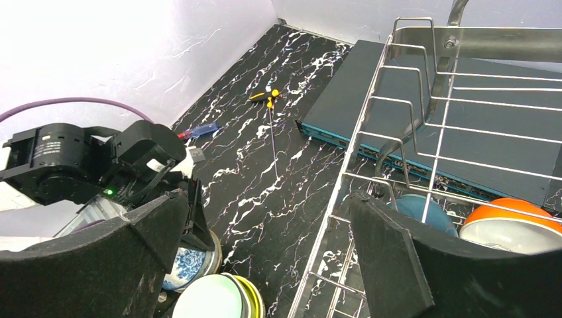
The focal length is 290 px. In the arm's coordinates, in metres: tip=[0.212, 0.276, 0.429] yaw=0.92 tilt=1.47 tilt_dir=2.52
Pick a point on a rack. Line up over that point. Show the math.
Rack: at (441, 43)
Going straight down, the gripper lands at: (347, 303)
Offset right in the image ≈ 0.136 m
Offset up in the image ≈ 0.146 m
Image right, in the arm's axes = (cos(yaw), sin(yaw)) = (cos(0.92), sin(0.92)) = (0.606, 0.796)
Image up, in the arm's axes = (-sin(yaw), cos(yaw)) = (-0.796, 0.606)
Move = offset right × image right + offset up × image up = 0.136 × (0.606, 0.796) + 0.146 × (-0.796, 0.606) = (-0.034, 0.197) m
Goal = tip + move = (0.212, 0.276) + (-0.034, 0.197) = (0.178, 0.473) m
Distance to move = √((-0.034)² + 0.197²) = 0.200 m
Lined up to begin with (within 0.02 m)? 0.200 ≥ 0.02, so no
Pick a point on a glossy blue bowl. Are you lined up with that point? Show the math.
Glossy blue bowl: at (410, 203)
Going straight down, the gripper lands at: (347, 303)
Offset right in the image ≈ 0.115 m
Offset up in the image ≈ 0.104 m
Image right, in the arm's axes = (cos(yaw), sin(yaw)) = (cos(0.92), sin(0.92)) = (0.606, 0.796)
Image up, in the arm's axes = (-sin(yaw), cos(yaw)) = (-0.796, 0.606)
Move = offset right × image right + offset up × image up = 0.115 × (0.606, 0.796) + 0.104 × (-0.796, 0.606) = (-0.013, 0.155) m
Goal = tip + move = (0.212, 0.276) + (-0.013, 0.155) = (0.199, 0.431) m
Distance to move = √((-0.013)² + 0.155²) = 0.156 m
Lined up (within 0.02 m)? 0.156 ≥ 0.02, so no
